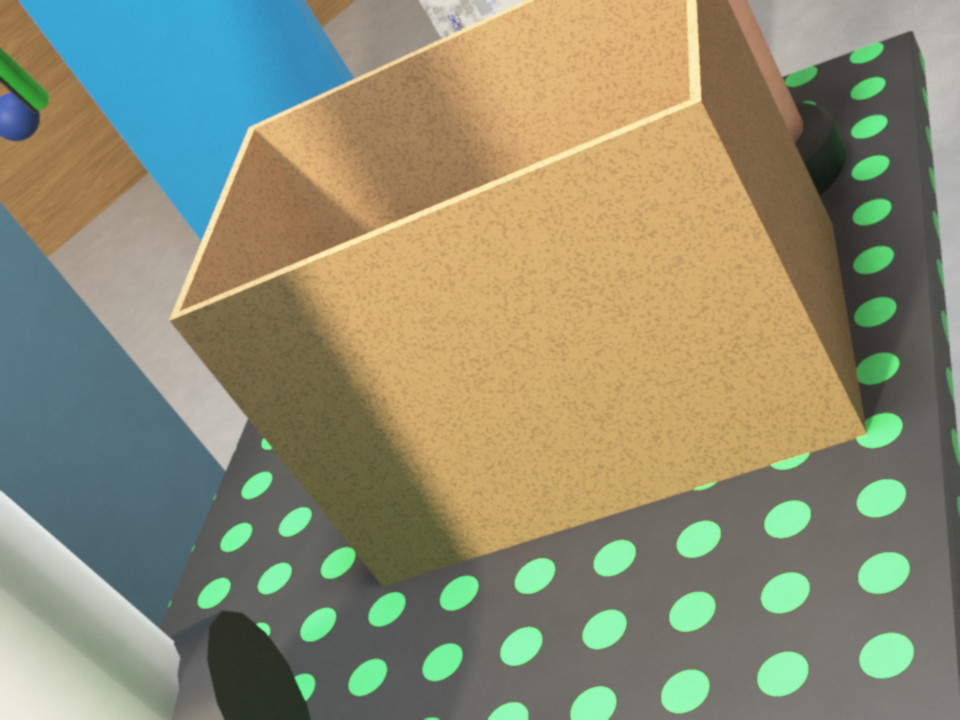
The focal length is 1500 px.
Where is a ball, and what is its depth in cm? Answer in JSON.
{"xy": [16, 119], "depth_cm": 87.9}
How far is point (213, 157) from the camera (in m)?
2.43
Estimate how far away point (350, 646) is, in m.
0.87
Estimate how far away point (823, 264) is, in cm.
85.4
